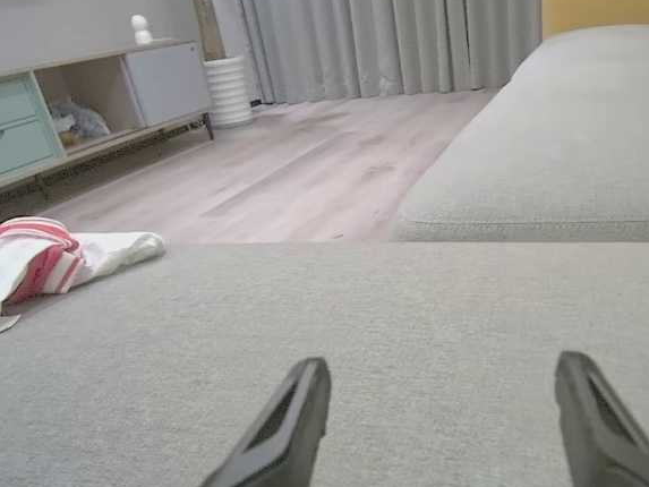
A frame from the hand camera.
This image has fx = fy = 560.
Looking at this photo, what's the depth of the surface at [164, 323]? Measured from the camera, the surface at [164, 323] is 394 mm away.
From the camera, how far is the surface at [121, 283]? In this image, the depth of the surface at [121, 283] is roughly 488 mm.
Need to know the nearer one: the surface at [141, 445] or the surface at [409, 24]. In this photo, of the surface at [141, 445] and the surface at [409, 24], the one closer to the camera is the surface at [141, 445].
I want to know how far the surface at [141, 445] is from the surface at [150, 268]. In the real scene, the surface at [141, 445] and the surface at [150, 268] are separated by 264 mm, point to point.
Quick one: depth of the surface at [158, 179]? The estimated depth of the surface at [158, 179] from the camera is 2642 mm.
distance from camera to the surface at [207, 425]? From where the picture was taken, the surface at [207, 425] is about 276 mm away.
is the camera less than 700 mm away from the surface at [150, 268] yes
